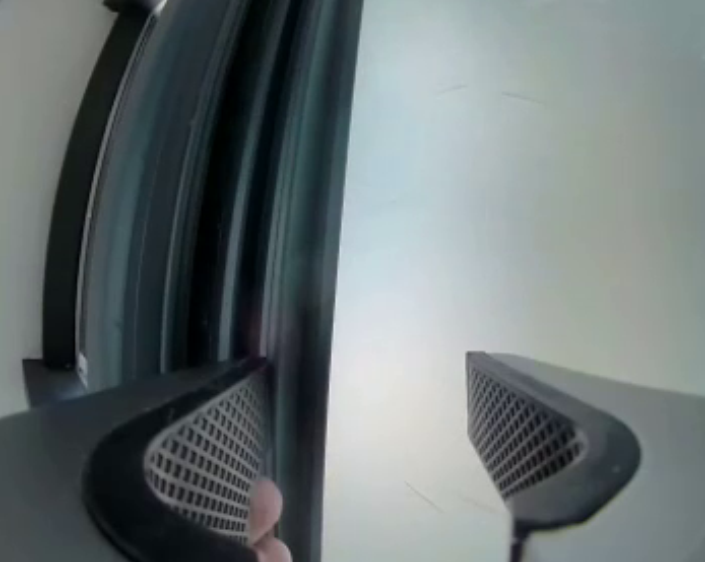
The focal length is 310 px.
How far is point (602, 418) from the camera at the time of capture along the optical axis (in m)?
0.048

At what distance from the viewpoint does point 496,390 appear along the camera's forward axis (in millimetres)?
76

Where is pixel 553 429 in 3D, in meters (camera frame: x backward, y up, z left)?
(-0.055, -0.032, -0.040)

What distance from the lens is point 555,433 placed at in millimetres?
54

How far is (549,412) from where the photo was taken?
56 mm

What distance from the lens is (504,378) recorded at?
0.072m

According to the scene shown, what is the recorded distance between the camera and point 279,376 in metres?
0.093

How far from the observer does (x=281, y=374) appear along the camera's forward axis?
0.308 ft

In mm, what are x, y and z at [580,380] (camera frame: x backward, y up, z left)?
(-61, -25, -51)

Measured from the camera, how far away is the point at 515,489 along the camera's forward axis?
69 mm

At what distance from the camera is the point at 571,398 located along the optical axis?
0.055 meters
